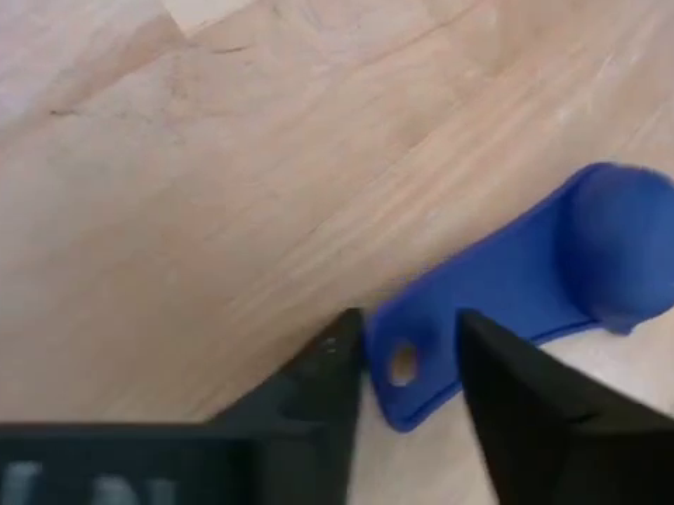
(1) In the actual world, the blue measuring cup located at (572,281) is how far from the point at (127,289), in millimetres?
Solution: approx 104 millimetres
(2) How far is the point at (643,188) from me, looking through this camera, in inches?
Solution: I'd estimate 4 inches.
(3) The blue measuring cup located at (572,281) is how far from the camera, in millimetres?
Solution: I'd say 116 millimetres.
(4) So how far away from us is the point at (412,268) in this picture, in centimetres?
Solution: 11 centimetres from the camera.
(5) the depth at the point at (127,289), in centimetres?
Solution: 8 centimetres from the camera.
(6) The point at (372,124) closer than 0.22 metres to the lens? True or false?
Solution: true
